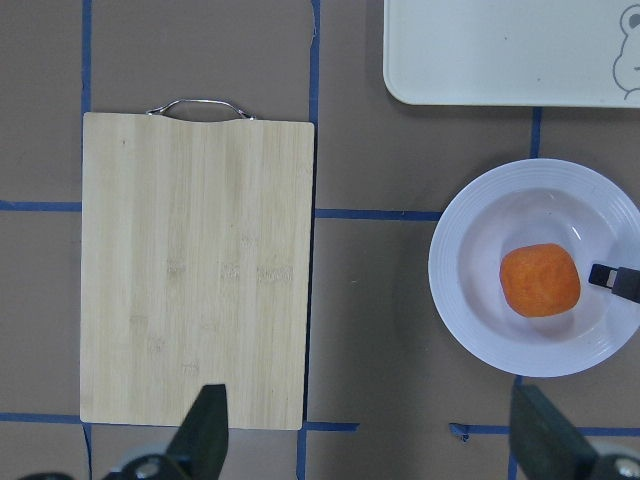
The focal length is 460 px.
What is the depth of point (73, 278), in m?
0.51
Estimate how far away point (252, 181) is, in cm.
49.1
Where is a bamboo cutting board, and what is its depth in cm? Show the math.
Pixel: (196, 209)
Edge pixels: (82, 267), (307, 275)
Apparent size = sqrt((307 - 82)^2 + (275 - 267)^2) = 225 px
Real size: about 24.1 cm
Distance = focal length * real size / apparent size = 460 * 24.1 / 225 = 49.3 cm
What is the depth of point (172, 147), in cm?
48.9
